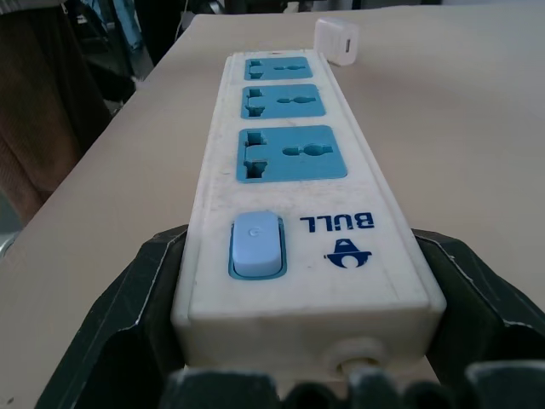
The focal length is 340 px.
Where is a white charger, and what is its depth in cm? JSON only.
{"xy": [335, 42], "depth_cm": 34.1}
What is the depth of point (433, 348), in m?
0.07
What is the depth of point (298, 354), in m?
0.07
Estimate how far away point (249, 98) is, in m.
0.14
